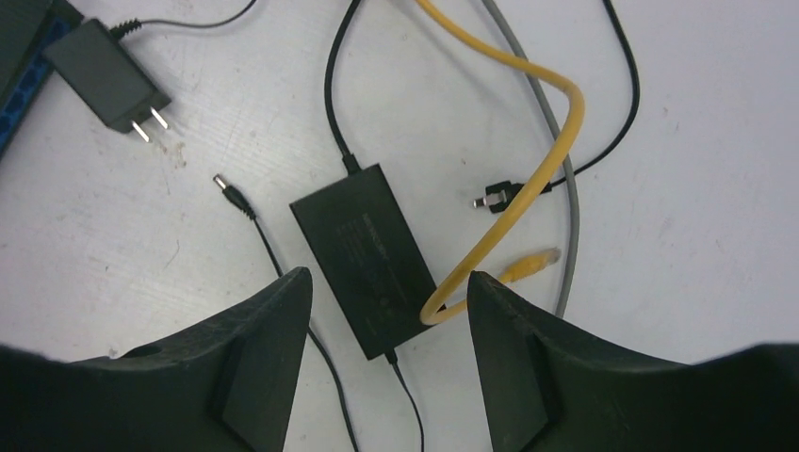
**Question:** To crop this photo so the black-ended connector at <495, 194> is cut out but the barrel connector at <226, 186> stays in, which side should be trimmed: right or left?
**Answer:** right

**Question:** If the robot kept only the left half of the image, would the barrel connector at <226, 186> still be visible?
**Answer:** yes

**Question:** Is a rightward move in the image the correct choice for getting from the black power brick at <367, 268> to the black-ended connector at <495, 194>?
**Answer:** yes

